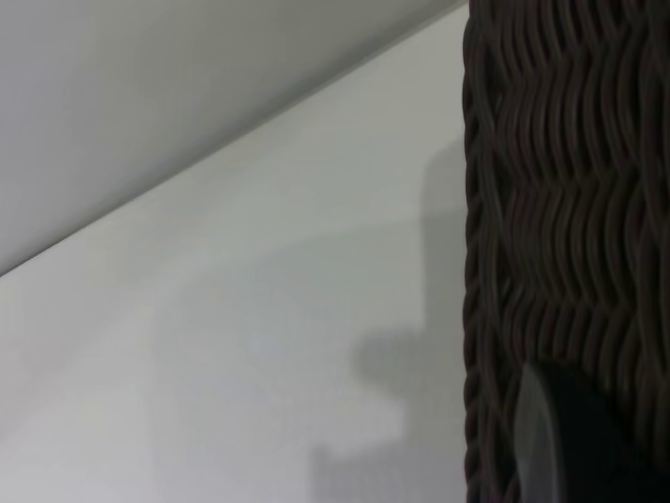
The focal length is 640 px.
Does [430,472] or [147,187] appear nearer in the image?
[430,472]

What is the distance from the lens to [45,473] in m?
0.363

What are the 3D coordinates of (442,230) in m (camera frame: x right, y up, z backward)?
(0.055, 0.016, -0.353)

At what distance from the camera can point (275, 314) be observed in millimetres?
361

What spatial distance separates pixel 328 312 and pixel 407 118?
123mm

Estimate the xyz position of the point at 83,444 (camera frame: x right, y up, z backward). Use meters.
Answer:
(-0.145, -0.104, -0.363)

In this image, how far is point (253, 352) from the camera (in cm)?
35.7

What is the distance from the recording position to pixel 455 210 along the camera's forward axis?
355mm

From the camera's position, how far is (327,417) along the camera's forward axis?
339 millimetres

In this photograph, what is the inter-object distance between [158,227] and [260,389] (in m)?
0.122

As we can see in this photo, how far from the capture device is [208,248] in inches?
15.05

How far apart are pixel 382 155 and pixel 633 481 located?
30.1 centimetres

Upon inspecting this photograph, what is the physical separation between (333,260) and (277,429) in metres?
0.097

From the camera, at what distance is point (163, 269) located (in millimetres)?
385

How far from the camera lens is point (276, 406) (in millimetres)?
346

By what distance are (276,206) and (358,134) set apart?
0.212ft

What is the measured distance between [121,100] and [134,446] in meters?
0.193

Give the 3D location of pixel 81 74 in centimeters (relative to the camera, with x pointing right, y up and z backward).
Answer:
(-13.5, 9.5, -33.5)

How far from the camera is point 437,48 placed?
38.6cm
